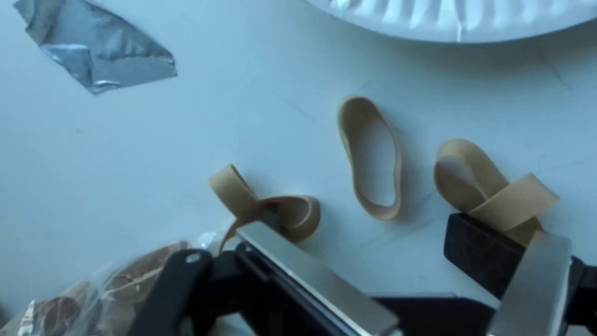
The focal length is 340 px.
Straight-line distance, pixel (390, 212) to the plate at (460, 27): 3.0 inches.
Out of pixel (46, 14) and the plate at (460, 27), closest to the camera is the plate at (460, 27).
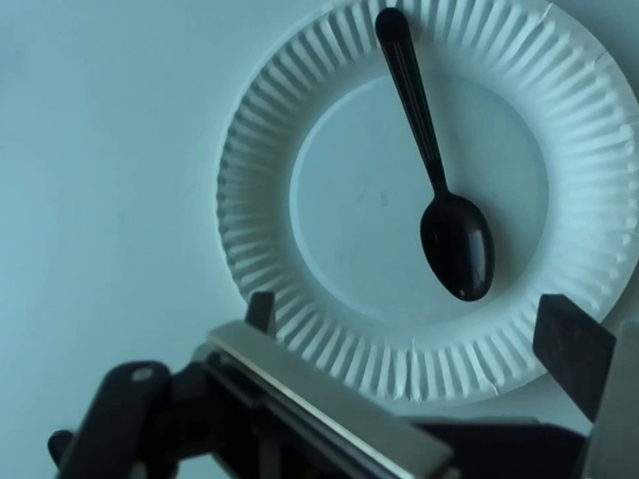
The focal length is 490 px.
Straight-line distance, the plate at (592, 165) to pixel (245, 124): 7.1 inches.
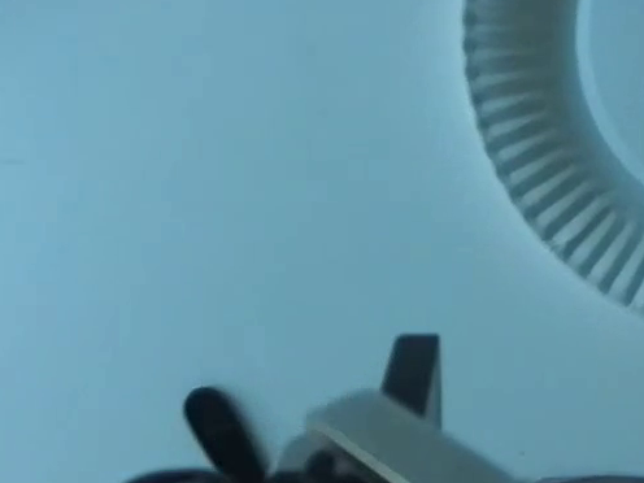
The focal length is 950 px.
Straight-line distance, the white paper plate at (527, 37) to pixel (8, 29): 8.3 inches.
